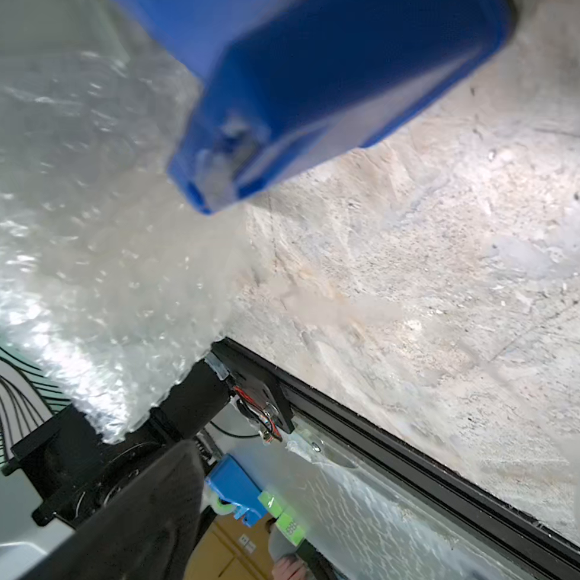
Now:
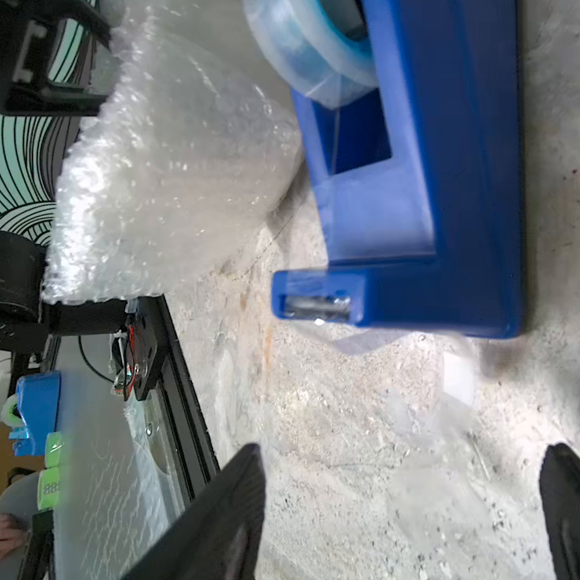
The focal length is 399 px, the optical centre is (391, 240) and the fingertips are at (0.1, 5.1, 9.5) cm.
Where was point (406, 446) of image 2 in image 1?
[558, 282]
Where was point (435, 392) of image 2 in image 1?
[553, 197]
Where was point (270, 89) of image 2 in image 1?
[98, 43]
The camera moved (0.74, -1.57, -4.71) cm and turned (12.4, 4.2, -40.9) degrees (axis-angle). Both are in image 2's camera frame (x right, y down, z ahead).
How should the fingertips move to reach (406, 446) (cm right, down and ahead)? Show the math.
Same point in image 1: (558, 282)
Lens distortion: small
With the camera's turn undone = (558, 282) rotated by (-12.4, -4.2, 40.9) degrees = (436, 460)
Disparity in x = 436 − 406 = 30 px
Pixels from centre = 436 − 391 = 45 px
Depth = (focal length × move right − pixels from centre × move ahead) ÷ disparity = (399 × 0.74 − 45 × (-4.71)) ÷ 30 = (295.26 − (-211.95)) ÷ 30 = 507.21 ÷ 30 = 16.9 cm
Right of the camera ≈ 0.6 cm
Down from the camera ≈ 8.1 cm
Offset = (right, down, depth) − fingertips = (0.6, 8.1, 16.9) − (0.1, 5.1, 9.5) = (0.5, 3.0, 7.4) cm
If I closed now, would that point be between the fingertips? no
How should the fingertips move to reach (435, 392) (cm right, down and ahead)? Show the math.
Same point in image 1: (553, 197)
Lens distortion: small
With the camera's turn undone = (553, 197) rotated by (-12.4, -4.2, 40.9) degrees = (485, 384)
Disparity in x = 485 − 435 = 50 px
Pixels from centre = 485 − 391 = 94 px
Depth = (focal length × move right − pixels from centre × move ahead) ÷ disparity = (399 × 0.74 − 94 × (-4.71)) ÷ 50 = (295.26 − (-442.74)) ÷ 50 = 738 ÷ 50 = 14.8 cm
Right of the camera ≈ 1.6 cm
Down from the camera ≈ 5.2 cm
Offset = (right, down, depth) − fingertips = (1.6, 5.2, 14.8) − (0.1, 5.1, 9.5) = (1.5, 0.1, 5.3) cm
If I closed now, would that point be between the fingertips? no
